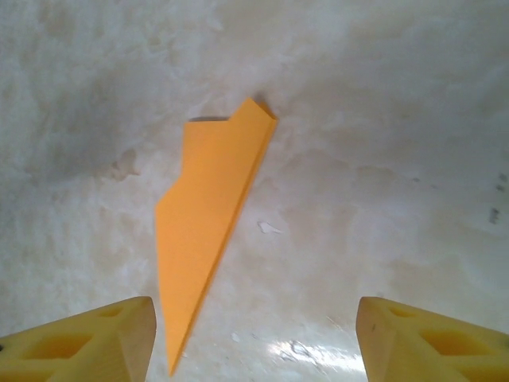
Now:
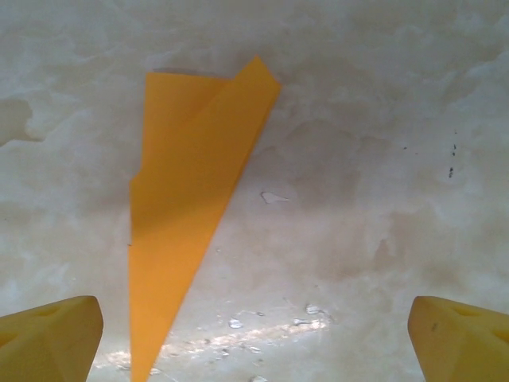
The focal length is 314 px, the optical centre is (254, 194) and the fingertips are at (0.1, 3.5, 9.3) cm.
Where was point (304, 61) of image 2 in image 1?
[300, 91]
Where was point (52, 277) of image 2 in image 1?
[139, 267]
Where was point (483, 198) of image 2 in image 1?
out of view
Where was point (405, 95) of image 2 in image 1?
[419, 111]
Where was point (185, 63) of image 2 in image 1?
[211, 111]
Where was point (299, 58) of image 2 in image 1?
[296, 88]
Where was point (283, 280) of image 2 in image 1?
[274, 310]
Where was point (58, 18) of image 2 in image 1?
[149, 92]
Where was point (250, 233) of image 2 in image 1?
[249, 259]
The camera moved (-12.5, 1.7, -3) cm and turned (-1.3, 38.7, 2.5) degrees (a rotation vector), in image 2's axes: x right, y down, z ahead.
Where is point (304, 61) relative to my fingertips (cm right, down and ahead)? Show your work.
Same point in image 1: (300, 91)
Lens distortion: small
With the camera's turn undone = (300, 91) rotated by (1.3, -38.7, -2.5) degrees = (63, 69)
Shift in x = 63 − 304 = -241 px
Pixels from centre = 63 − 254 = -191 px
Depth = (focal length × move right − pixels from centre × move ahead) / shift = (314 × (-12.5) − (-191) × (-3)) / (-241) = (-3925 − 573) / (-241) = -4498 / (-241) = 18.7 cm
Right of the camera = (x − centre x) × depth / focal length = (304 − 254) × 18.7 / 314 = 3.0 cm
Down from the camera = (y − centre y) × depth / focal length = (61 − 194) × 18.7 / 314 = -7.9 cm
Offset = (right, down, depth) − fingertips = (3.0, -7.9, 18.7) − (0.1, 3.5, 9.3) = (2.9, -11.4, 9.4) cm
Between the fingers? no
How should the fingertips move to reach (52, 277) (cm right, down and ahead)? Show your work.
Same point in image 1: (139, 267)
Lens distortion: small
With the camera's turn undone = (139, 267) rotated by (1.3, -38.7, -2.5) degrees = (-253, 330)
Shift in x = -253 − 52 = -305 px
Pixels from centre = -253 − 254 = -507 px
Depth = (focal length × move right − pixels from centre × move ahead) / shift = (314 × (-12.5) − (-507) × (-3)) / (-305) = (-3925 − 1521) / (-305) = -5446 / (-305) = 17.9 cm
Right of the camera ≈ -11.7 cm
Down from the camera ≈ 4.8 cm
Offset = (right, down, depth) − fingertips = (-11.7, 4.8, 17.9) − (0.1, 3.5, 9.3) = (-11.8, 1.3, 8.6) cm
Between the fingers? no
